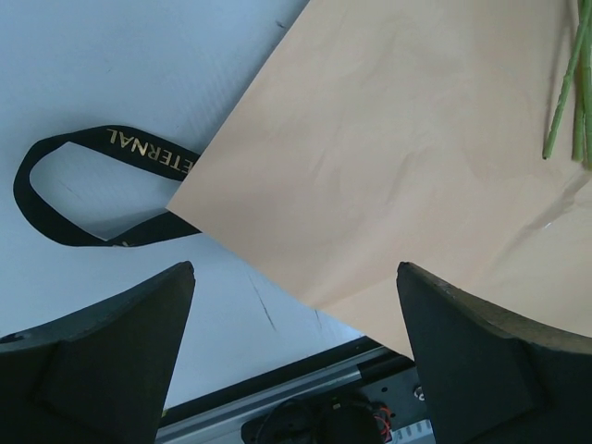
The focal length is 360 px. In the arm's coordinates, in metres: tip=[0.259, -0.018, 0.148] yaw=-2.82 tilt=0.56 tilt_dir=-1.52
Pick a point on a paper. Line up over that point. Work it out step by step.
Paper: at (381, 145)
Going straight down, the gripper lands at: (267, 191)
Gap right in the image ≈ 0.087 m
Gap up in the image ≈ 0.032 m
Image right, in the arm's axes = (cos(yaw), sin(yaw)) = (cos(-2.82), sin(-2.82)) = (-0.949, -0.316)
Image up, in the arm's axes = (-sin(yaw), cos(yaw)) = (0.316, -0.949)
Move = gap right × image right + gap up × image up = 0.087 × (-0.949, -0.316) + 0.032 × (0.316, -0.949) = (-0.072, -0.058) m
New position = tip + move = (0.259, -0.018) + (-0.072, -0.058) = (0.187, -0.076) m
Distance to move = √((-0.072)² + (-0.058)²) = 0.092 m
Lined up already (within 0.02 m)? 0.092 ≥ 0.02, so no
